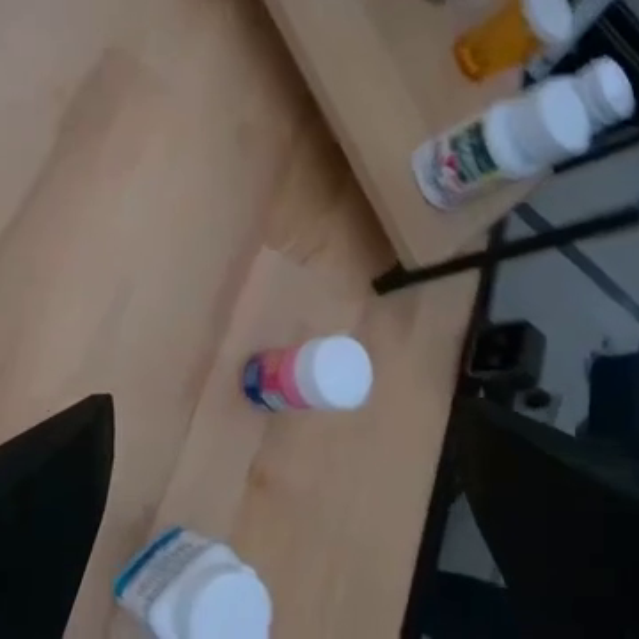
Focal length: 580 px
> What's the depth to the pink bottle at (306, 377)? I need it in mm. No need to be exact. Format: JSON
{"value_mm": 298}
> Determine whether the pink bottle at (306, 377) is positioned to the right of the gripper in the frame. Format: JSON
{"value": true}
